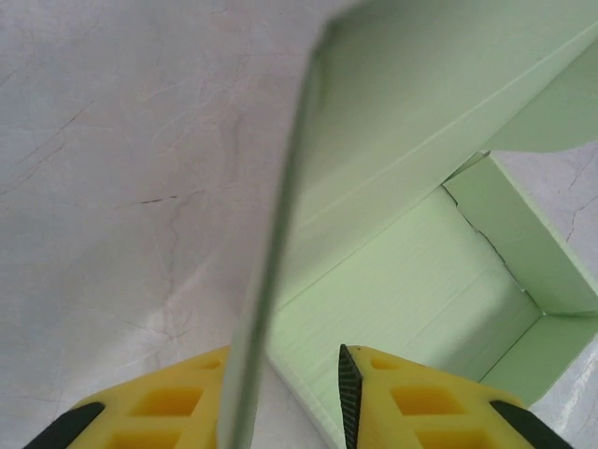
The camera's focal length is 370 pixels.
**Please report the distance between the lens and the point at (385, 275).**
20.6 cm.

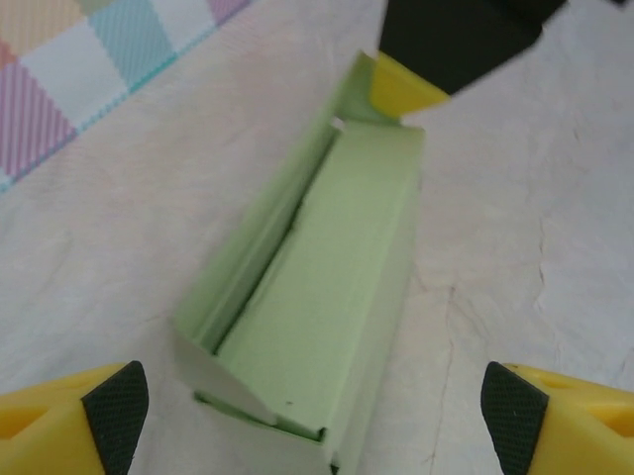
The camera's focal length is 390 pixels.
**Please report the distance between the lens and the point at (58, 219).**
34.9 cm.

